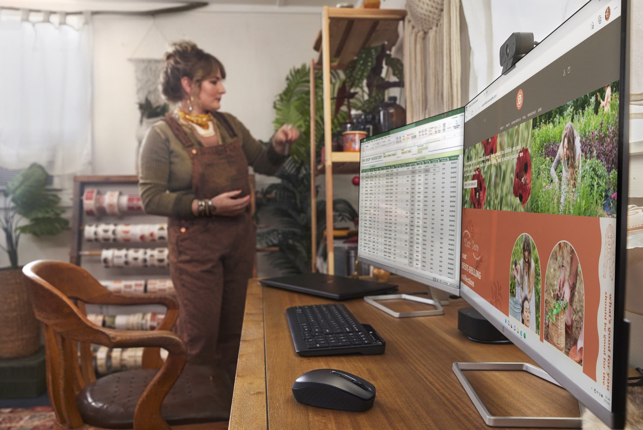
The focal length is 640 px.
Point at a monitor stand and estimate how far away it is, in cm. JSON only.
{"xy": [411, 298], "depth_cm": 140.4}
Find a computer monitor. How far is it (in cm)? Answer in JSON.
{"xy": [414, 200], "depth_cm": 125.1}
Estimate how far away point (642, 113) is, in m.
0.970
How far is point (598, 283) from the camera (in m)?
0.675
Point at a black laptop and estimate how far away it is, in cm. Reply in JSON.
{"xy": [330, 286], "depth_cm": 150.9}
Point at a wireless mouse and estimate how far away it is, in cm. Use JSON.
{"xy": [334, 390], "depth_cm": 84.9}
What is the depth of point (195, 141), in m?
2.218
